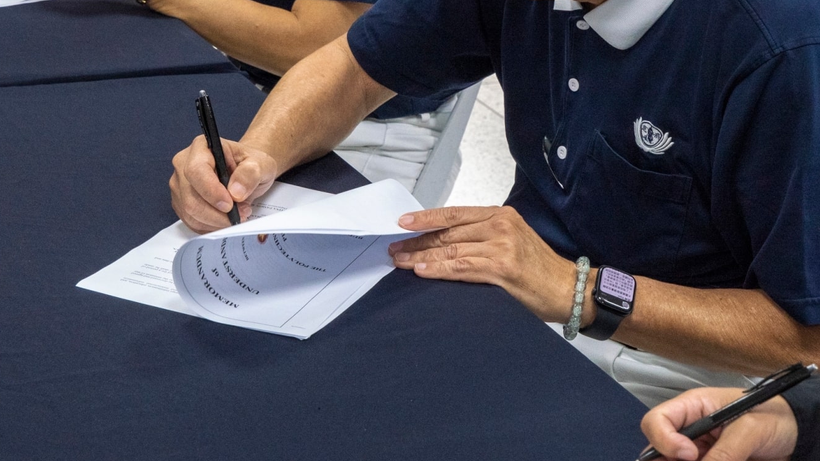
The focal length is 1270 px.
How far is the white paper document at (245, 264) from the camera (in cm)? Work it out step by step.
Endpoints: (83, 279), (393, 268)
True size ≈ 28.7 cm
Apparent size = √((393 − 83)² + (279 − 268)²) = 310 px
Distance from the camera = focal length × true size ÷ apparent size = 1270 × 28.7 ÷ 310 = 117.6 cm
